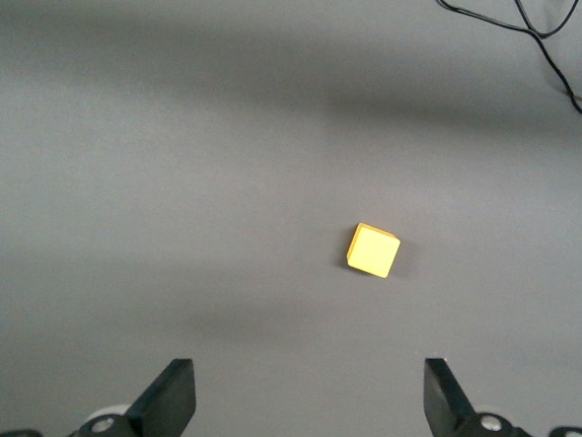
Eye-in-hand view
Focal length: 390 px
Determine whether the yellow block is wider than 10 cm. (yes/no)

no

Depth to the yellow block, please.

46.9 cm

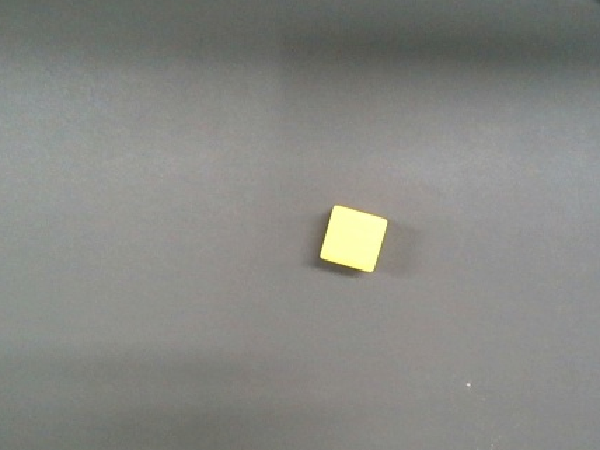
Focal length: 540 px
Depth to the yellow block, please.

48.5 cm

